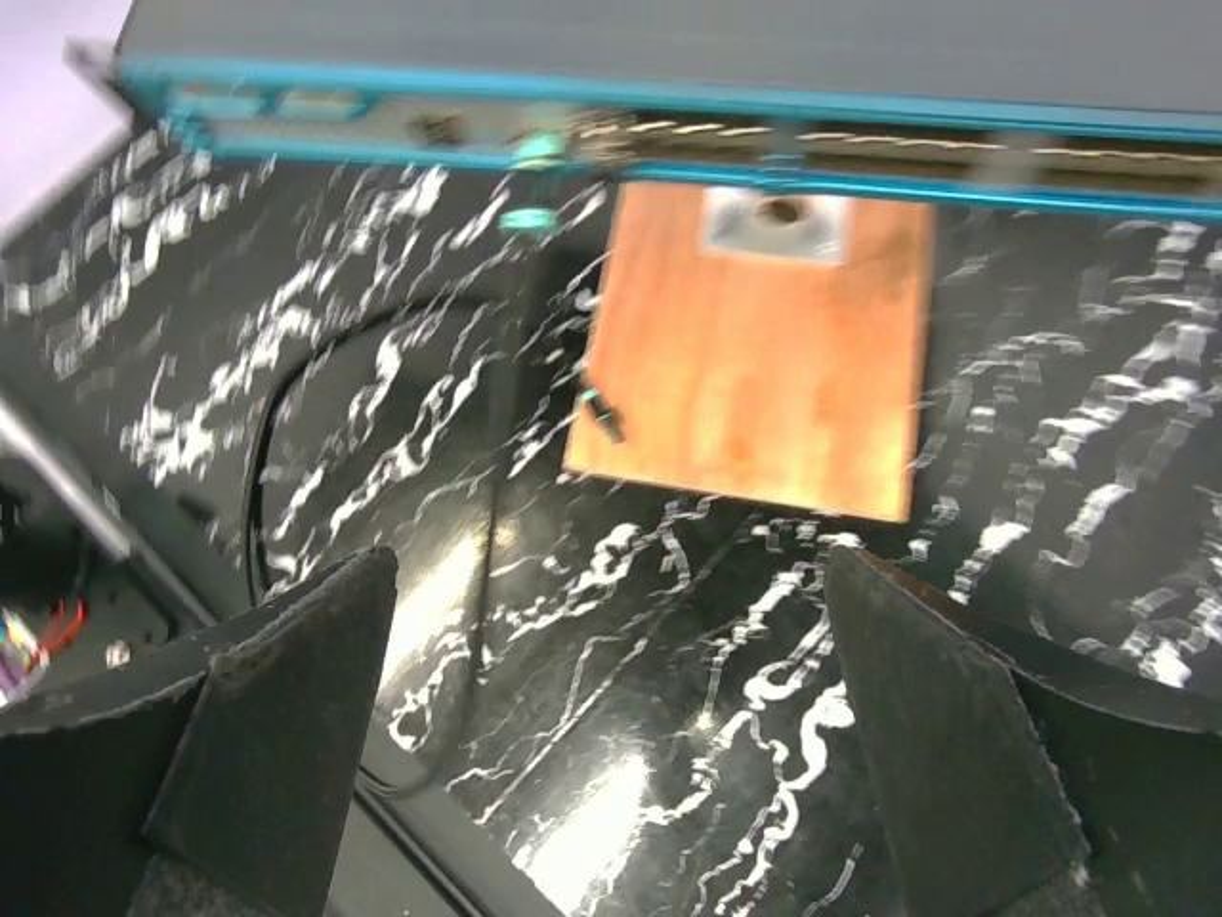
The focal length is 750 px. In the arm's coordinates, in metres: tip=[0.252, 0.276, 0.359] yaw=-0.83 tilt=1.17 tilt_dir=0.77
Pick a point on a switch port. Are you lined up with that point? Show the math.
Switch port: at (573, 138)
Spot straight below the gripper: (656, 655)
Error right in the picture ≈ -0.015 m
Error up in the picture ≈ 0.144 m
Picture right, in the arm's axes = (cos(yaw), sin(yaw)) = (cos(-0.83), sin(-0.83)) = (0.675, -0.738)
Picture up, in the arm's axes = (-sin(yaw), cos(yaw)) = (0.738, 0.675)
Move = error right × picture right + error up × picture up = -0.015 × (0.675, -0.738) + 0.144 × (0.738, 0.675) = (0.096, 0.108) m
Target = tip + move = (0.252, 0.276) + (0.096, 0.108) = (0.348, 0.384) m
Distance to move = √(0.096² + 0.108²) = 0.144 m
Lined up (within 0.02 m)? 0.144 ≥ 0.02, so no
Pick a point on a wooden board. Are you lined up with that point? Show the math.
Wooden board: at (762, 363)
Spot straight below the gripper: (656, 655)
Error right in the picture ≈ 0.077 m
Error up in the picture ≈ 0.191 m
Picture right, in the arm's axes = (cos(yaw), sin(yaw)) = (cos(-0.83), sin(-0.83)) = (0.675, -0.738)
Picture up, in the arm's axes = (-sin(yaw), cos(yaw)) = (0.738, 0.675)
Move = error right × picture right + error up × picture up = 0.077 × (0.675, -0.738) + 0.191 × (0.738, 0.675) = (0.193, 0.072) m
Target = tip + move = (0.252, 0.276) + (0.193, 0.072) = (0.445, 0.348) m
Distance to move = √(0.193² + 0.072²) = 0.206 m
Lined up (within 0.02 m)? 0.206 ≥ 0.02, so no
